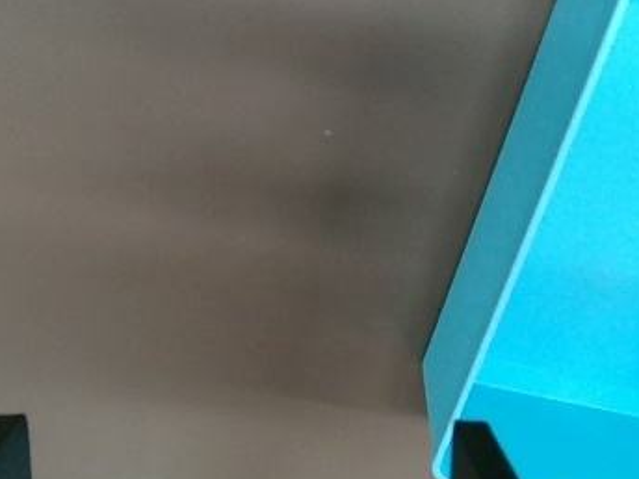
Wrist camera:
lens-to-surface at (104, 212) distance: 48cm
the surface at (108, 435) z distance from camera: 56cm
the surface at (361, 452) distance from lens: 57cm
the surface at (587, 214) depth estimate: 49cm
